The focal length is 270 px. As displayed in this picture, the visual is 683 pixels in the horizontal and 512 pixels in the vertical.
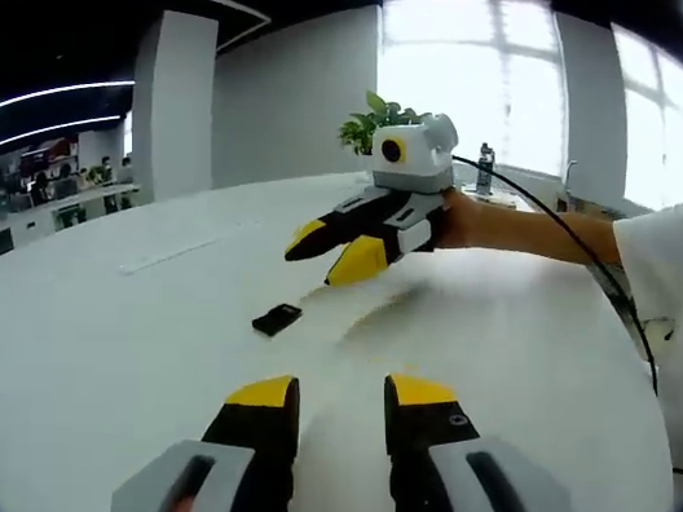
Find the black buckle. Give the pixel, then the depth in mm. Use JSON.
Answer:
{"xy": [278, 318], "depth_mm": 223}

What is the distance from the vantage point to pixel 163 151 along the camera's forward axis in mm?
2160

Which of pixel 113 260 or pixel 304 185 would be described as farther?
pixel 304 185

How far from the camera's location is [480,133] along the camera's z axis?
1.97 m

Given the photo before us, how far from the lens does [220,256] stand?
34.2 cm

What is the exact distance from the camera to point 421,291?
0.901 feet

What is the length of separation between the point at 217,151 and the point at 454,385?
4214 millimetres

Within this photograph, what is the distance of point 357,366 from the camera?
176mm

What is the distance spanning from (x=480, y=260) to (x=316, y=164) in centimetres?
267.1

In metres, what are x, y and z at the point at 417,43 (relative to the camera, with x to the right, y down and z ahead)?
(0.726, -1.966, 1.904)

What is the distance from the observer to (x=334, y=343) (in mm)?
198

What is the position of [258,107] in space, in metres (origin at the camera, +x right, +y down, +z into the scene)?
(-1.037, -1.861, 2.968)

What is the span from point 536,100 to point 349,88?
1.78 m

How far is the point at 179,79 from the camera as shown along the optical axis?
202.1cm

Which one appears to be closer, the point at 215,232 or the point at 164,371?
the point at 164,371

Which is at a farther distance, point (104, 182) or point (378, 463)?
point (104, 182)

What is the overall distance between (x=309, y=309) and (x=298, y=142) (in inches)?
115.68

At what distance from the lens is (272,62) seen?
8.758 ft

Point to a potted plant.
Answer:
(369, 128)

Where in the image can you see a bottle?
[485,162]
